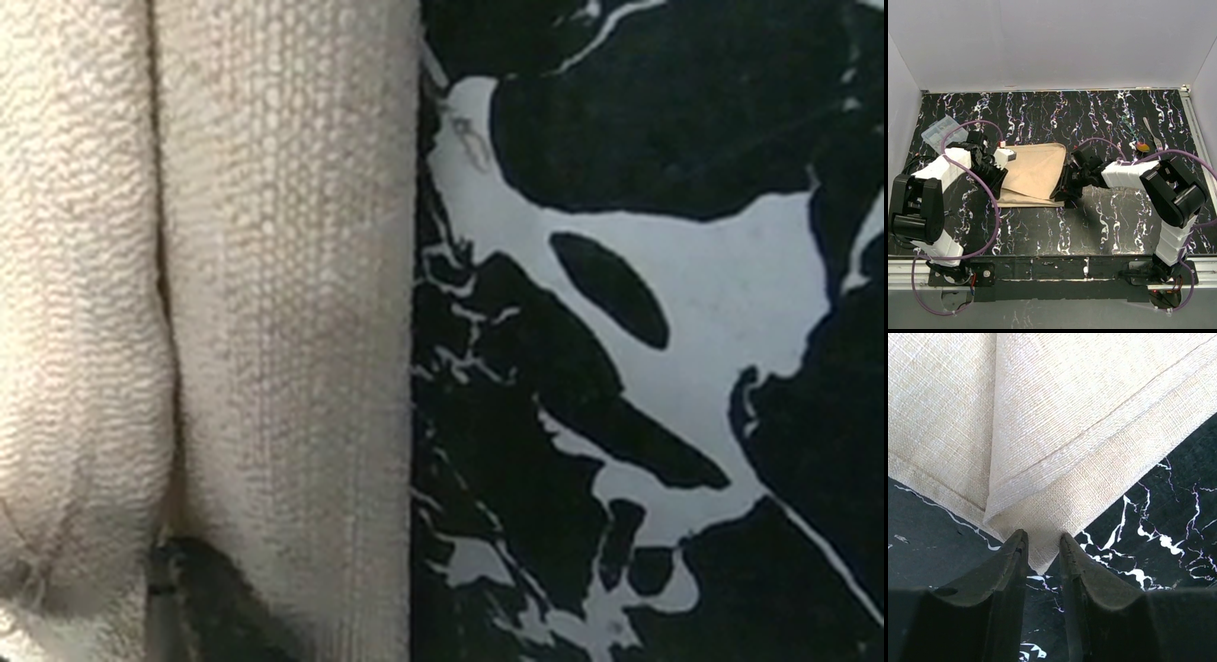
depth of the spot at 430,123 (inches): 4
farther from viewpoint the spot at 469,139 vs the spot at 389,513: spot at 389,513
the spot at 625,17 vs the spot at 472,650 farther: spot at 472,650
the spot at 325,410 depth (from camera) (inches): 4
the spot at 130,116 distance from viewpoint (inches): 4
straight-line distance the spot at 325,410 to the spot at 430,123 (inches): 1
